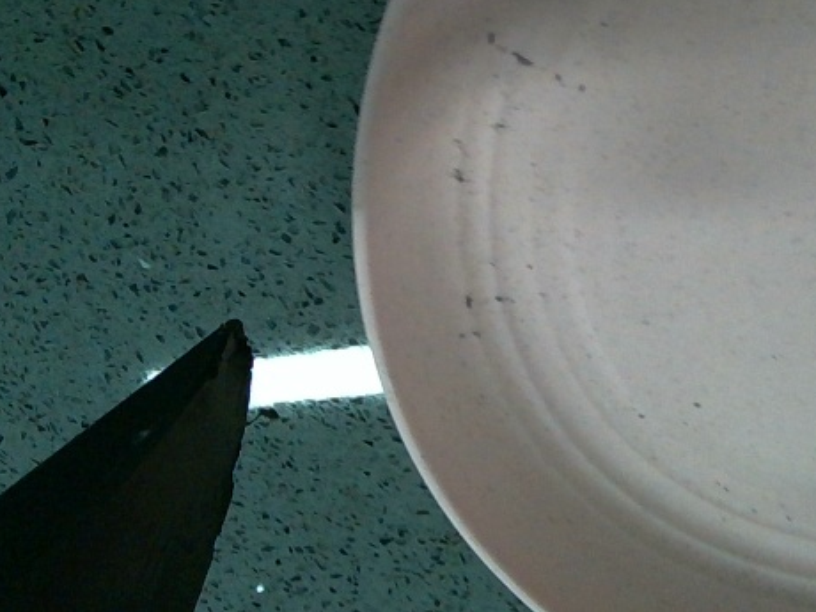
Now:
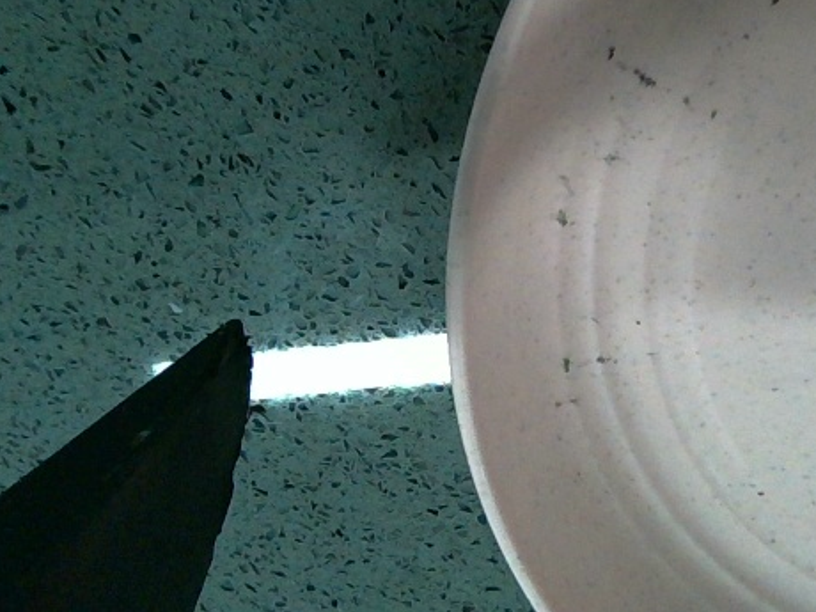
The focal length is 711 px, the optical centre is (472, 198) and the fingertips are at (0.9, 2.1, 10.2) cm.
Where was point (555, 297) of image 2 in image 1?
[456, 243]
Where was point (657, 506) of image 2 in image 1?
[553, 428]
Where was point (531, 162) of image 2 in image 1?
[426, 127]
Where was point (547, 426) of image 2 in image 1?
[452, 353]
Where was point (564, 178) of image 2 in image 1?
[458, 141]
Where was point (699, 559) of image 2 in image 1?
[592, 474]
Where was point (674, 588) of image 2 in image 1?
[568, 497]
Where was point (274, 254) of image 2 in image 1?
[227, 215]
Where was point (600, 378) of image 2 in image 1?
[499, 315]
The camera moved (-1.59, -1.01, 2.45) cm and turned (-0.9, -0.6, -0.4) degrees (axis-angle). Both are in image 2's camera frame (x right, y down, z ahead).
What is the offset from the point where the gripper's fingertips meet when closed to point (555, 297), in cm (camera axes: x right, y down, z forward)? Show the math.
In image 1: (456, 243)
Lens distortion: small
With the camera's turn undone = (456, 243) rotated by (0.9, 0.6, 0.4) degrees = (463, 232)
Shift in x = 463 - 555 = -92 px
Pixels from centre = 463 - 472 = -9 px
Depth = (focal length * move right - pixels from centre * move ahead) / shift = (711 * (-1.59) - (-9) * 2.45) / (-92) = (-1130.49 - (-22.05)) / (-92) = -1108.44 / (-92) = 12.0 cm
Right of the camera = (x - centre x) * depth / focal length = (555 - 472) * 12.0 / 711 = 1.4 cm
Down from the camera = (y - centre y) * depth / focal length = (297 - 198) * 12.0 / 711 = 1.7 cm
From the fingertips = (right, down, depth) - fingertips = (1.4, 1.7, 12.0) - (0.9, 2.1, 10.2) = (0.5, -0.4, 1.8) cm
Is that point where the fingertips would close? no
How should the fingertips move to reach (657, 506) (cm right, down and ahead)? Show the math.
In image 1: (553, 428)
Lens distortion: small
With the camera's turn undone = (553, 428) rotated by (0.9, 0.6, 0.4) degrees = (559, 417)
Shift in x = 559 - 657 = -98 px
Pixels from centre = 559 - 472 = 87 px
Depth = (focal length * move right - pixels from centre * move ahead) / shift = (711 * (-1.59) - 87 * 2.45) / (-98) = (-1130.49 - 213.15) / (-98) = -1343.64 / (-98) = 13.7 cm
Right of the camera = (x - centre x) * depth / focal length = (657 - 472) * 13.7 / 711 = 3.6 cm
Down from the camera = (y - centre y) * depth / focal length = (506 - 198) * 13.7 / 711 = 5.9 cm
From the fingertips = (right, down, depth) - fingertips = (3.6, 5.9, 13.7) - (0.9, 2.1, 10.2) = (2.7, 3.8, 3.5) cm
Is that point where the fingertips would close? no
